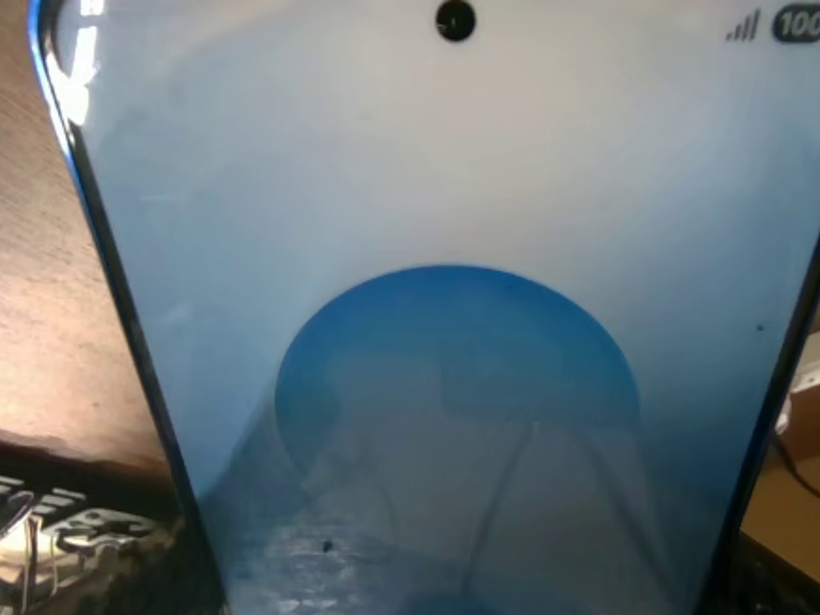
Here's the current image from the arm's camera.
For a student exercise: find the displacement, in the gripper frame, from the fingertips to the phone located at 467,215. Round it. Reply in plain English.
The TCP reaches the phone located at 467,215 after a tool-frame translation of 0.00 m to the right, 0.06 m up and 0.01 m back.
